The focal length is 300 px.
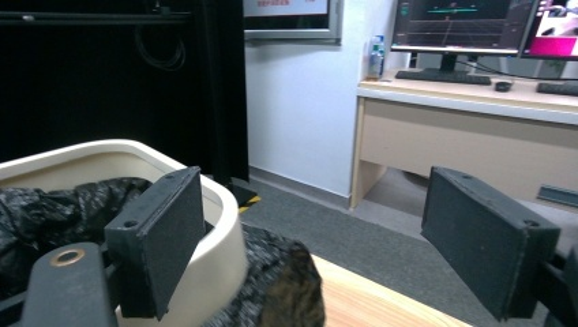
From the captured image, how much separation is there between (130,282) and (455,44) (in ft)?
5.817

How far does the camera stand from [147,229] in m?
0.064

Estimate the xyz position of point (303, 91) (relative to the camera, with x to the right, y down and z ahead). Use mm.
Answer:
(84, -396, 1642)

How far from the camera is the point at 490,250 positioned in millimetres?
72

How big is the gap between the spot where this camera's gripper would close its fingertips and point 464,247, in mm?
53

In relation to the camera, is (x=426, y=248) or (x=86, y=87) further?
(x=426, y=248)

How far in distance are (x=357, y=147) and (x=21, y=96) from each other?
145.1cm

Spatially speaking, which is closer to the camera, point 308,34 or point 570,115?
point 570,115

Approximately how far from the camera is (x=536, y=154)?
1132 mm

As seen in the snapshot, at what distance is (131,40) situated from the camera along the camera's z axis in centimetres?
132.9

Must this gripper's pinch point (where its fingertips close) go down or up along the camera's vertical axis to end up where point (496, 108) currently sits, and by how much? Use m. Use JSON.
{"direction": "up", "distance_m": 0.221}

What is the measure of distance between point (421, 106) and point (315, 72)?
55.6 centimetres

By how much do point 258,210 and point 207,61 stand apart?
2.855 ft

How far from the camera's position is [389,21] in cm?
156.2

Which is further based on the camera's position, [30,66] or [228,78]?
[228,78]

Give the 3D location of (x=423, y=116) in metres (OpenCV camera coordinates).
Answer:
(0.609, -0.211, 1.330)

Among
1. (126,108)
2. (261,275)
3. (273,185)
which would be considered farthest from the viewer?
(273,185)

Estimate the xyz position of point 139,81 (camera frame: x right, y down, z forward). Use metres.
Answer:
(-0.715, -0.397, 1.419)

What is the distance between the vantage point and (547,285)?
0.205 ft

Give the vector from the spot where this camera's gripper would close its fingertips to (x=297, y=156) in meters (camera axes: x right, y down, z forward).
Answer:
(0.051, -0.052, 1.732)

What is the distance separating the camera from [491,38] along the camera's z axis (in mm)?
1380

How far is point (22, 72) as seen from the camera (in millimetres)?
1057

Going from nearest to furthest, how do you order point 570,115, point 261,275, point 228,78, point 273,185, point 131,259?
point 131,259, point 261,275, point 570,115, point 228,78, point 273,185

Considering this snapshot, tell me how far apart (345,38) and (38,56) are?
1.239 metres

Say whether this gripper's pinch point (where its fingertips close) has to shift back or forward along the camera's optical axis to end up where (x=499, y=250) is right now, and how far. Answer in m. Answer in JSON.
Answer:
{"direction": "back", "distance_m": 0.044}

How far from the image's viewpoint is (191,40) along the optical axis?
4.992ft

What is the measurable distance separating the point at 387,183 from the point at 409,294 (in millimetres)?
899
